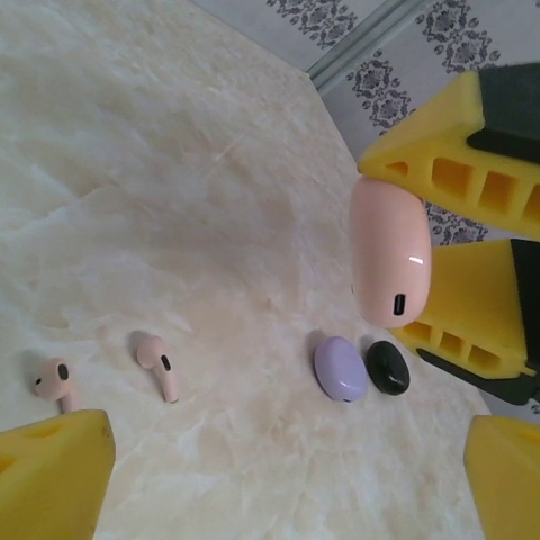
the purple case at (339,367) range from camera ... 31.3 cm
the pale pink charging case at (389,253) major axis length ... 4.2 cm
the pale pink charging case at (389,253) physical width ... 2.1 cm
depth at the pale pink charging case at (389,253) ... 11.8 cm
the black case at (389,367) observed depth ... 37.7 cm
